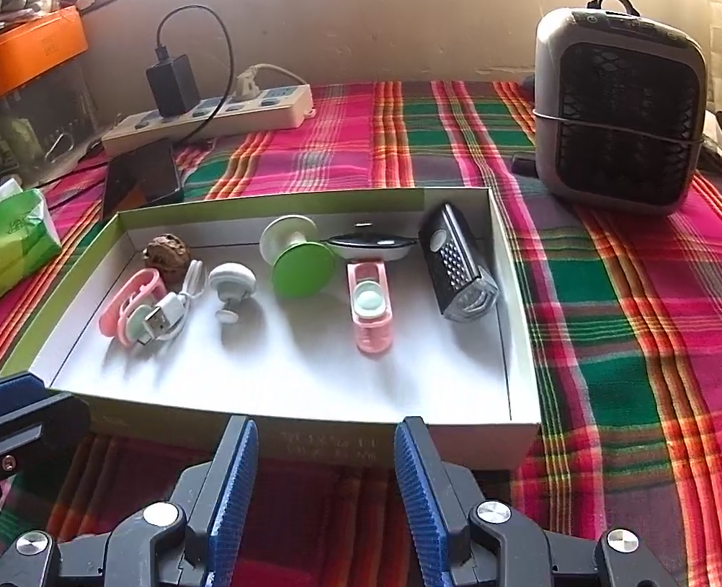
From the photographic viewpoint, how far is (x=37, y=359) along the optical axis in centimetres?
19.1

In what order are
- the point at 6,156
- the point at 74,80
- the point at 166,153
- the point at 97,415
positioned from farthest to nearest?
the point at 74,80 → the point at 6,156 → the point at 166,153 → the point at 97,415

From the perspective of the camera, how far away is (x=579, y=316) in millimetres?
208

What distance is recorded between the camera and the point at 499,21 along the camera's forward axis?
468 millimetres

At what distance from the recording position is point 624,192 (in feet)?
0.822

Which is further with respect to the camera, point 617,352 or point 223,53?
point 223,53

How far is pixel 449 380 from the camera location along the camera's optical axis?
0.188 meters

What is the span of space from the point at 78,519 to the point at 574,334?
0.814 ft

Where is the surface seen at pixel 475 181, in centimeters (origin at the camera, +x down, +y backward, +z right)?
(-8.1, -30.9, 8.4)

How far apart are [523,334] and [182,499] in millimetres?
130

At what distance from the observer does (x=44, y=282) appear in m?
0.283

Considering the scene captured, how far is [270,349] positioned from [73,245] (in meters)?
0.233

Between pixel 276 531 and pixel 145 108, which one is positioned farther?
pixel 145 108

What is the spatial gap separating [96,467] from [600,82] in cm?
34.1

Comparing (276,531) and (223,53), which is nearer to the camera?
(276,531)

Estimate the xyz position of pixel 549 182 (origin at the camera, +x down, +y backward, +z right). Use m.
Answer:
(-0.076, -0.277, 0.129)

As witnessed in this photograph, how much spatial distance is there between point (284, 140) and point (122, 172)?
16.5 cm

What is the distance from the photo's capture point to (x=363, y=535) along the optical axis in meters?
0.143

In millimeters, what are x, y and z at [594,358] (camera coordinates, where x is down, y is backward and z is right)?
(29, -188, 111)

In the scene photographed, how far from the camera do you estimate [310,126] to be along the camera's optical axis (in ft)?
1.390

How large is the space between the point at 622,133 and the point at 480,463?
21.6cm

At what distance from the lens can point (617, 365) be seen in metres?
0.181

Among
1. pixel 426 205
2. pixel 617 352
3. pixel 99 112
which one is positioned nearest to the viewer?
pixel 617 352
